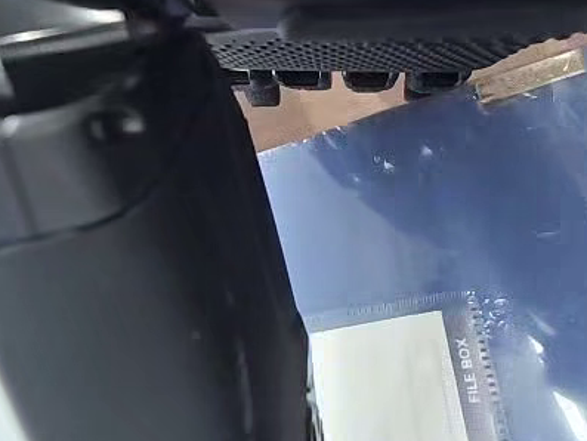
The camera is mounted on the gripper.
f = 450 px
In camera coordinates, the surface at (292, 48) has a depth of 7.3 cm.
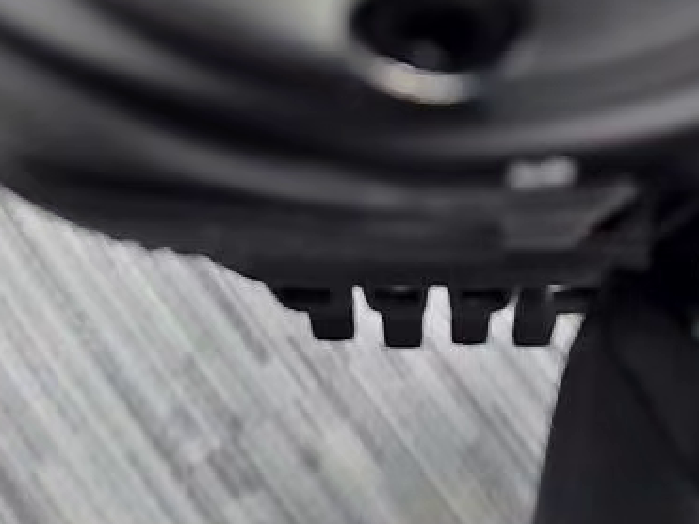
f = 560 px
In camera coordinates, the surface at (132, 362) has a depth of 55.6 cm.
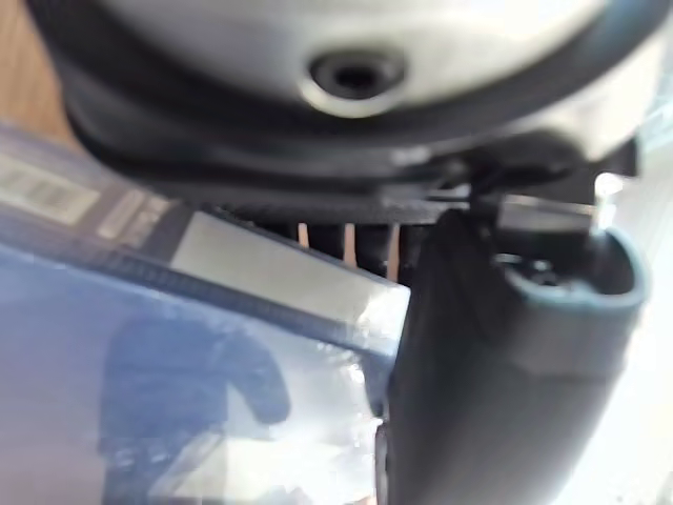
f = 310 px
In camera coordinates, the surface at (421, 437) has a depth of 6.4 cm.
